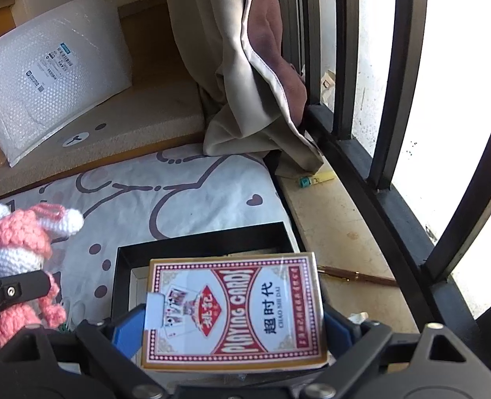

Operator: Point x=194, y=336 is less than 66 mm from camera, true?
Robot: Nope.
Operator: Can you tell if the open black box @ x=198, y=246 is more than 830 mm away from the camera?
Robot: Nope.
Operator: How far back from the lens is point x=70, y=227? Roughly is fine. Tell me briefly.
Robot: Point x=70, y=227 sits about 171 mm away.
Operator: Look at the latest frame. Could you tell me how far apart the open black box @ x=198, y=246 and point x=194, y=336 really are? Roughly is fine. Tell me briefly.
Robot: Roughly 229 mm in a straight line.
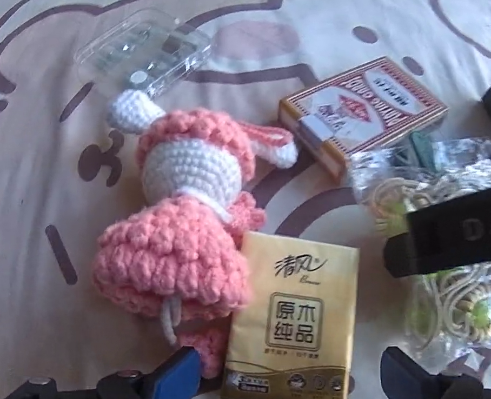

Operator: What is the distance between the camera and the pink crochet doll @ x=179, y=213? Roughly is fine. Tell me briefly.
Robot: Around 153 mm.
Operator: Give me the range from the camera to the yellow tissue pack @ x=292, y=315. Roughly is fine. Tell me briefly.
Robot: Around 138 mm.
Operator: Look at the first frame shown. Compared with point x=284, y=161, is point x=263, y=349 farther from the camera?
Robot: Nope.
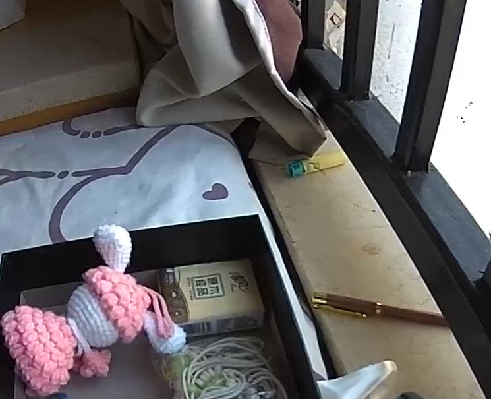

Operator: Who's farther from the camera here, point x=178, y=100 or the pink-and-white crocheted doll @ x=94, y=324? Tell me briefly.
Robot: Point x=178, y=100, I'd say.
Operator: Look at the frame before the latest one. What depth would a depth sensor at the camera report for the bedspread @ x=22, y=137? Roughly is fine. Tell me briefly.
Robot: The bedspread @ x=22, y=137 sits about 226 mm away.
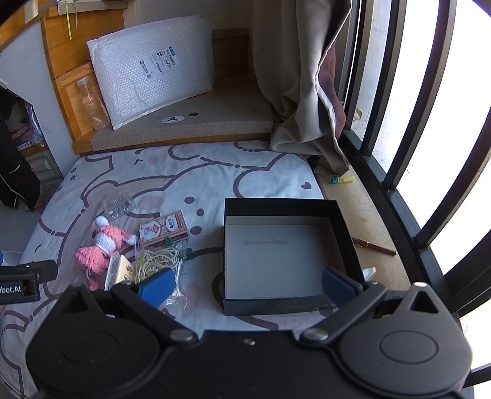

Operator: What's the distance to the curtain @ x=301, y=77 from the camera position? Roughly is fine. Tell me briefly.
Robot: Approximately 454 mm.
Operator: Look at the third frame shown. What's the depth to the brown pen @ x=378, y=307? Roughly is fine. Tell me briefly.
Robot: Maybe 431 mm.
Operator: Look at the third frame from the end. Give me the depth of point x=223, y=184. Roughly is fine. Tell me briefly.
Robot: Roughly 174 mm from the viewpoint.
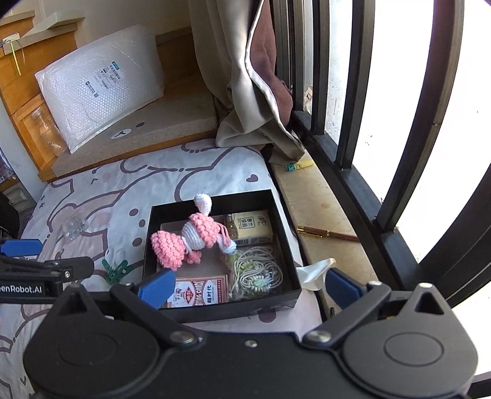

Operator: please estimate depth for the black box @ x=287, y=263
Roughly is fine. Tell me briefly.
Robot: Its depth is about 308 mm.
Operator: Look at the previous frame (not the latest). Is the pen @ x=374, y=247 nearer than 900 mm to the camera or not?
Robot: Yep.
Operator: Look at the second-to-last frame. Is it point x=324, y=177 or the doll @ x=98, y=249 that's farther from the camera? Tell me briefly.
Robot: That would be point x=324, y=177.
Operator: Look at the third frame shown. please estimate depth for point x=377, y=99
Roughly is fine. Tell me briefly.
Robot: 505 mm, roughly.
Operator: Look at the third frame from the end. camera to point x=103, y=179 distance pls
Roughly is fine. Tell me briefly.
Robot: It's about 499 mm away.
